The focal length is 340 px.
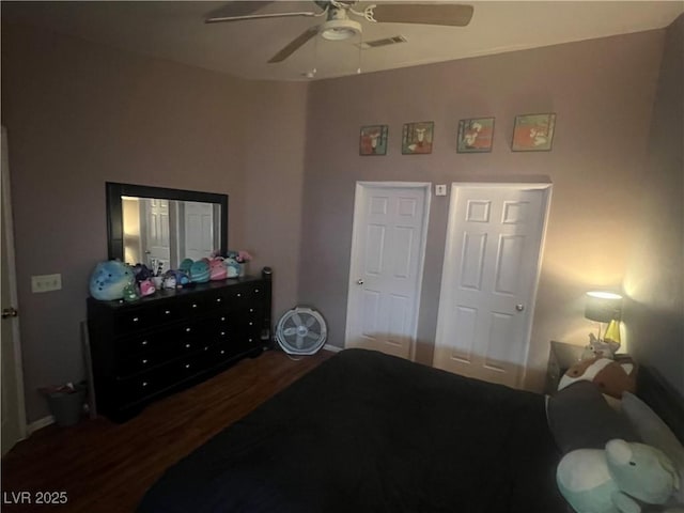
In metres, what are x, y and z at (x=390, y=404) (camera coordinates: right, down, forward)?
(0.25, 0.77, 1.77)

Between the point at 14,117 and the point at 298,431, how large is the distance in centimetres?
259

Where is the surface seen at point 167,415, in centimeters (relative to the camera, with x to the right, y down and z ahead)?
(-131, 119, 256)

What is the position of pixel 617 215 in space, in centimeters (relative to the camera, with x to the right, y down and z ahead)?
(204, -31, 254)

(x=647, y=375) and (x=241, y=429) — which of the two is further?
(x=647, y=375)

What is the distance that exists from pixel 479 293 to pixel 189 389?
2.68 meters

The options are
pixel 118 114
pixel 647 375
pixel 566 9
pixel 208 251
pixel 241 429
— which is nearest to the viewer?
pixel 241 429

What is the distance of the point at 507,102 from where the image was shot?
2.84m

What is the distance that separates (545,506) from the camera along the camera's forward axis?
1165mm

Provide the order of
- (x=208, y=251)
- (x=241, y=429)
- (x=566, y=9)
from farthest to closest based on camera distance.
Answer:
(x=208, y=251) > (x=566, y=9) > (x=241, y=429)

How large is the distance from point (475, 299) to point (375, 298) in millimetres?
1003

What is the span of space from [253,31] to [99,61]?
1171 mm

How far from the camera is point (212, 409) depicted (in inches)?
105

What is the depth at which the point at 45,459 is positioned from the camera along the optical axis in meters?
2.09

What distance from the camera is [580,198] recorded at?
8.68 ft

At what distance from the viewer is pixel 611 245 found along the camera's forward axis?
257 cm

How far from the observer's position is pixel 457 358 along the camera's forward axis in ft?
10.7

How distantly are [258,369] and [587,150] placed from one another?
3.40 meters

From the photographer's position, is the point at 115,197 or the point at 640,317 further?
the point at 115,197

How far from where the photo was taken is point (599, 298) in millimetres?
2373

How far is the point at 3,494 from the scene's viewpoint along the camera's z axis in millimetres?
1827

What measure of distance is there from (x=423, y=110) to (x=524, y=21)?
1.02 metres

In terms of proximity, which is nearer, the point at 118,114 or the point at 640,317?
the point at 640,317
